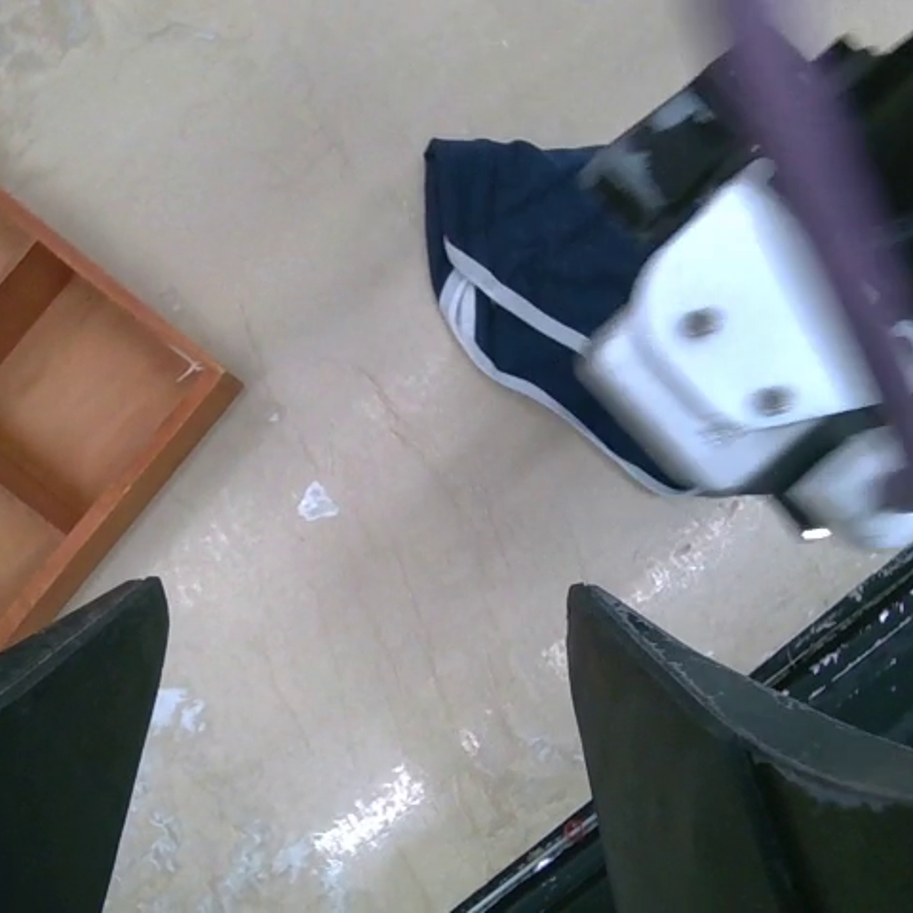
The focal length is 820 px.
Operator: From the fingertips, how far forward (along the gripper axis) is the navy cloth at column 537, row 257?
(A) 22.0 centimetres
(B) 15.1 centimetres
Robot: A
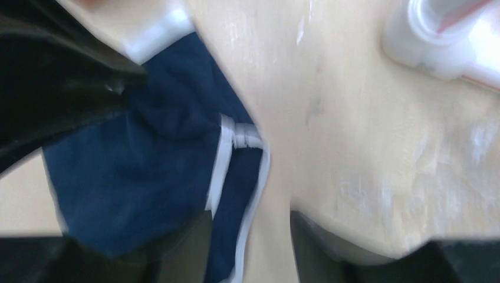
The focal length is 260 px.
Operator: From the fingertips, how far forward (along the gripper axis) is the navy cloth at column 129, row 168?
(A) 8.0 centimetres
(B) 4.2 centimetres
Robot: B
